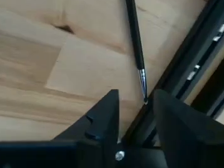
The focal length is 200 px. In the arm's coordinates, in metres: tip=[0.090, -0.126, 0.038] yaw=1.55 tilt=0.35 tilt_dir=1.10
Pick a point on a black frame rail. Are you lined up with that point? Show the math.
Black frame rail: pixel (210, 44)
Going straight down, the gripper lands at: (113, 54)
Error right in the image ≈ 0.075 m
Error up in the image ≈ 0.005 m
Image right, in the arm's axes = (cos(yaw), sin(yaw)) = (cos(1.55), sin(1.55)) = (0.021, 1.000)
Image up, in the arm's axes = (-sin(yaw), cos(yaw)) = (-1.000, 0.021)
Move = error right · image right + error up · image up = 0.075 · (0.021, 1.000) + 0.005 · (-1.000, 0.021) = (-0.003, 0.075) m
Goal = tip + move = (0.090, -0.126) + (-0.003, 0.075) = (0.087, -0.051) m
Distance to move = √((-0.003)² + 0.075²) = 0.075 m
Lined up (within 0.02 m)? 0.075 ≥ 0.02, so no
